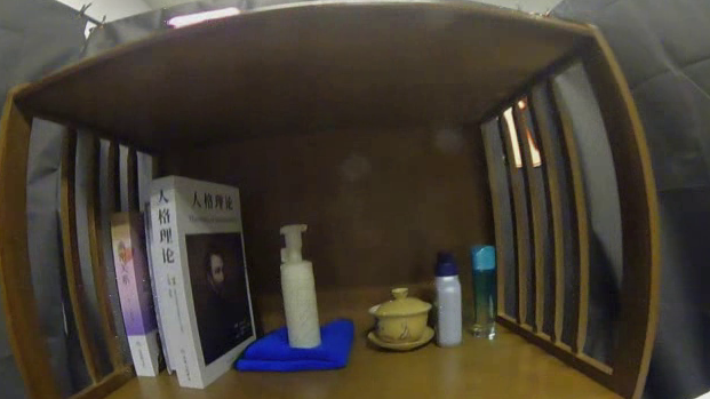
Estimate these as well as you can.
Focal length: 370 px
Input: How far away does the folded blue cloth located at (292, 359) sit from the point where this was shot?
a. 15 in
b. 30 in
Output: a
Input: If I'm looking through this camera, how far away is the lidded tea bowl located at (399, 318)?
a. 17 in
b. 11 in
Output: a
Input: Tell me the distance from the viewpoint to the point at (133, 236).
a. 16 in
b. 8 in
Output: a
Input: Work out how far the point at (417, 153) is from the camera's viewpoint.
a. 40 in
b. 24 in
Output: b
